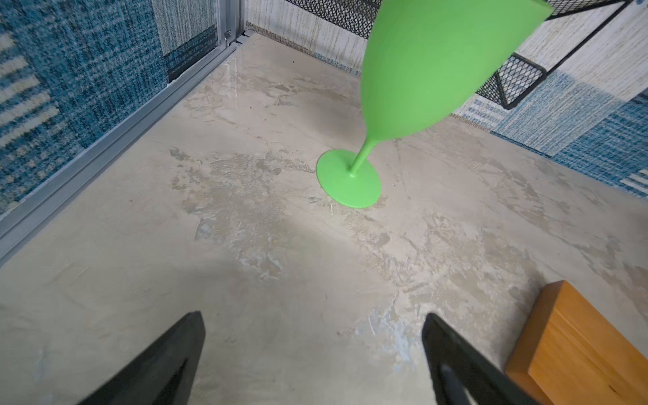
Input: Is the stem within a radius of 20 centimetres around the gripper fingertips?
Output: Yep.
